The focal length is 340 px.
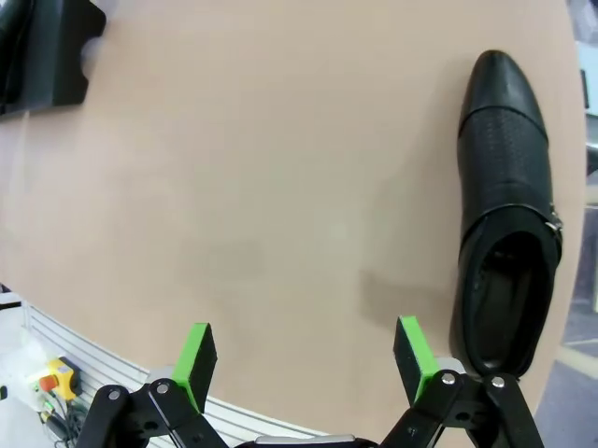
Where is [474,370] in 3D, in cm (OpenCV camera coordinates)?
(12.3, 10.0, 20.6)

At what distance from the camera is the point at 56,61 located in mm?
355

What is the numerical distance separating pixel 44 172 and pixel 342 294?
534 millimetres

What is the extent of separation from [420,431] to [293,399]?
0.942 feet

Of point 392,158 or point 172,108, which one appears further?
point 172,108

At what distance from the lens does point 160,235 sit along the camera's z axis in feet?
1.241

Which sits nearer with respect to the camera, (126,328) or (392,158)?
(392,158)

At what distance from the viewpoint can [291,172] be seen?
0.327 meters

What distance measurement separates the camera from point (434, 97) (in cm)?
28.2

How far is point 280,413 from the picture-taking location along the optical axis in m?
0.335

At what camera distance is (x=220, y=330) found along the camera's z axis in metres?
0.355

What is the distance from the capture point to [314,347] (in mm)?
323

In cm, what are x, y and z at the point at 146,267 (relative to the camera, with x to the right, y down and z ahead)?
(-19.0, 4.6, 38.6)

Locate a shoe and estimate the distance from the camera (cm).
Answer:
(505, 178), 20.1 cm

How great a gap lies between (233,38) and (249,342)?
34.1cm

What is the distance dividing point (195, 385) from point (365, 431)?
278 millimetres

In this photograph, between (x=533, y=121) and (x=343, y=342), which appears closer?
(x=533, y=121)

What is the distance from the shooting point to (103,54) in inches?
16.47
